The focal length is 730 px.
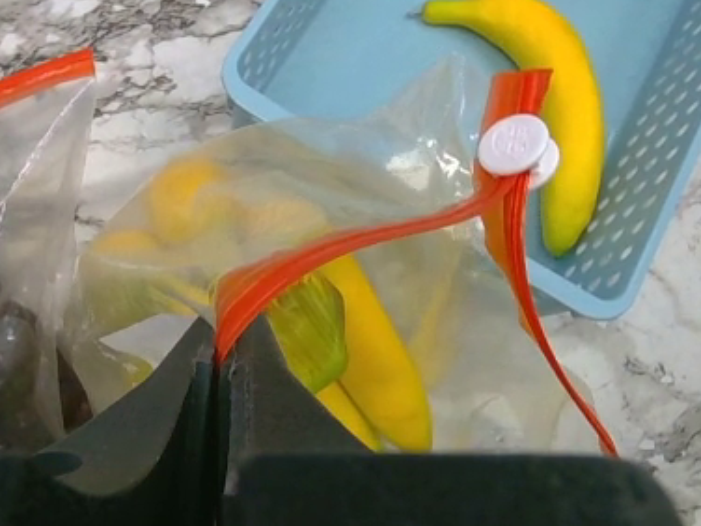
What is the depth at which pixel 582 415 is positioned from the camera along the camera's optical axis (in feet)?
1.29

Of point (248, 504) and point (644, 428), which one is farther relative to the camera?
point (644, 428)

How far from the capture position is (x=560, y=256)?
40.9 cm

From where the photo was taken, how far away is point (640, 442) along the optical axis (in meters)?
0.41

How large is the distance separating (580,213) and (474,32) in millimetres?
128

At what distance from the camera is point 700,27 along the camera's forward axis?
0.43 m

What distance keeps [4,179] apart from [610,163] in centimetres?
32.4

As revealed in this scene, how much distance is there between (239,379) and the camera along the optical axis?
10.3 centimetres

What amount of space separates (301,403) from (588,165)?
1.116ft

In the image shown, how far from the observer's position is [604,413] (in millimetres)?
407

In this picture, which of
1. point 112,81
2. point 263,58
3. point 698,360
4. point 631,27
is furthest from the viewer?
point 631,27

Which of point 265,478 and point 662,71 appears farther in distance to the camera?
point 662,71

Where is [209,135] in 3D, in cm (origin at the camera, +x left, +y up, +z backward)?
(7.8, 7.0, -39.5)

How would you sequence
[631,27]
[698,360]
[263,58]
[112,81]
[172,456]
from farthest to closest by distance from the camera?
1. [631,27]
2. [698,360]
3. [112,81]
4. [263,58]
5. [172,456]

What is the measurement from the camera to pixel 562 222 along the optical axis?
400 mm

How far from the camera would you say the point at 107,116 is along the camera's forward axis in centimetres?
38.4

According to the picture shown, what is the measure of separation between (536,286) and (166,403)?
0.25 m

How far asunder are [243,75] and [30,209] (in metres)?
0.12

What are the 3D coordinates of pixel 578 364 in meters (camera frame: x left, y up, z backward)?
(-0.121, -0.054, -0.410)

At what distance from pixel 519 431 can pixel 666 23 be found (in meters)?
0.28

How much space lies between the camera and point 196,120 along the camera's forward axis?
395mm

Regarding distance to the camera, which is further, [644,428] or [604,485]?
[644,428]

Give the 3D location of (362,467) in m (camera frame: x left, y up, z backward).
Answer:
(0.000, -0.009, -0.034)
